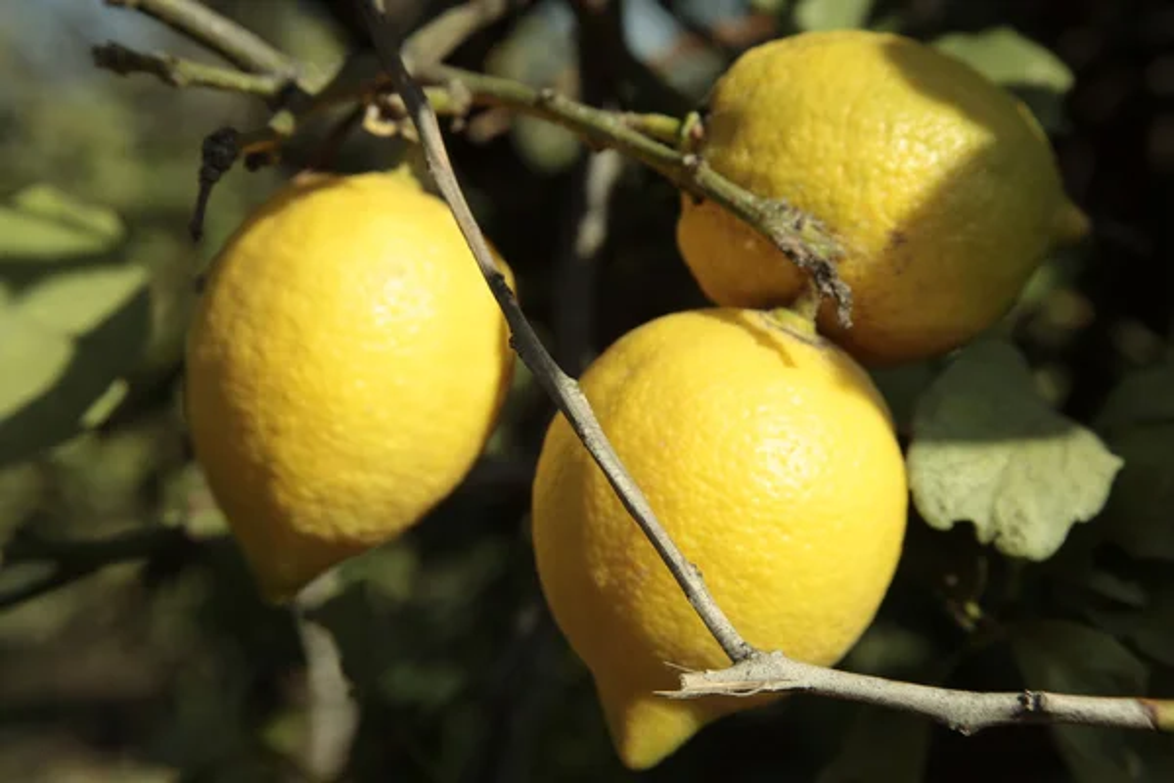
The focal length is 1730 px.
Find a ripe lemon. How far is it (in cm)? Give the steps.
Pixel: (728, 506)
Opposite edges: (611, 733), (811, 329)
Size in pixels = √((811 − 611)² + (733 − 329)²) = 451 px
Real size ≈ 8.7 cm
Depth = focal length × real size ÷ size in pixels = 1730 × 8.7 ÷ 451 = 33.4 cm
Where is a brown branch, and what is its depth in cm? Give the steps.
Pixel: (924, 695)
Opposite edges: (681, 676), (1171, 719)
Size in pixels = √((1171 − 681)² + (719 − 676)²) = 492 px
Real size ≈ 7.9 cm
Depth = focal length × real size ÷ size in pixels = 1730 × 7.9 ÷ 492 = 27.8 cm
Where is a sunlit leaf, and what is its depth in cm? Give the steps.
Pixel: (1004, 457)
Opposite edges: (934, 382), (1071, 525)
Size in pixels = √((1071 − 934)² + (525 − 382)²) = 198 px
Real size ≈ 4.1 cm
Depth = focal length × real size ÷ size in pixels = 1730 × 4.1 ÷ 198 = 35.8 cm
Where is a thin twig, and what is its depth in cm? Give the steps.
Pixel: (617, 138)
Opposite edges: (335, 79), (834, 237)
Size in pixels = √((834 − 335)² + (237 − 79)²) = 523 px
Real size ≈ 10.6 cm
Depth = focal length × real size ÷ size in pixels = 1730 × 10.6 ÷ 523 = 35.1 cm
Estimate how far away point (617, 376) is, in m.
0.346
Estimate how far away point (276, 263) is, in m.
0.358
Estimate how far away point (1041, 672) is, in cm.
36.3
